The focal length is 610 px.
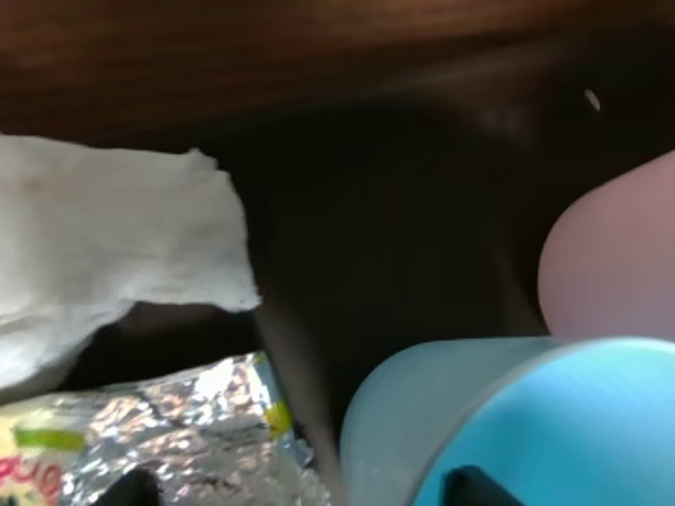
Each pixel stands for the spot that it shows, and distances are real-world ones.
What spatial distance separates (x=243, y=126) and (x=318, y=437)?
8.9 centimetres

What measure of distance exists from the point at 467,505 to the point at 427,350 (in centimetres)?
7.8

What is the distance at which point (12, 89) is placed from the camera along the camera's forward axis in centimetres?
15.9

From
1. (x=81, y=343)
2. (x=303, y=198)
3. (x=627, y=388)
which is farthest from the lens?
(x=303, y=198)

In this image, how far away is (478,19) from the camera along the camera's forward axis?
0.18 meters

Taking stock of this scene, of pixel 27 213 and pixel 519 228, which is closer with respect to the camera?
pixel 27 213

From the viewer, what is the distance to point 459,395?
0.312ft

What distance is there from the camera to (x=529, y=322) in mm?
183

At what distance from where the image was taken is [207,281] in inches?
6.07

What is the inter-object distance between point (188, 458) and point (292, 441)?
27mm

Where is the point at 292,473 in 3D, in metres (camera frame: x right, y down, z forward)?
(-0.012, 0.058, 0.157)

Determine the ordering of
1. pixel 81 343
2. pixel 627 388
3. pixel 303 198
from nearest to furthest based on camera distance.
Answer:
1. pixel 627 388
2. pixel 81 343
3. pixel 303 198

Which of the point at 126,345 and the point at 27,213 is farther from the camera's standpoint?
the point at 126,345

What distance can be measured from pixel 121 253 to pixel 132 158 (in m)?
0.02

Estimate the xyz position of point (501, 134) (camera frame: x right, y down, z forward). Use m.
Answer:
(0.048, -0.035, 0.184)

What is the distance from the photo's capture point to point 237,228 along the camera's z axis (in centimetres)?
15.0

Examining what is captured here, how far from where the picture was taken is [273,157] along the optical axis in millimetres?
171

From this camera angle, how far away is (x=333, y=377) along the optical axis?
0.562ft

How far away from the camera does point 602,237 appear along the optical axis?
14.4 cm

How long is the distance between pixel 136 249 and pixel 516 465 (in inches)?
4.72

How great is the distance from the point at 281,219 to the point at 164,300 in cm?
3.9

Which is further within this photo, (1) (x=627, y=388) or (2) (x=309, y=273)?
(2) (x=309, y=273)

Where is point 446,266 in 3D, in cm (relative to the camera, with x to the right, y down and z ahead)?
(3.1, 0.4, 17.9)
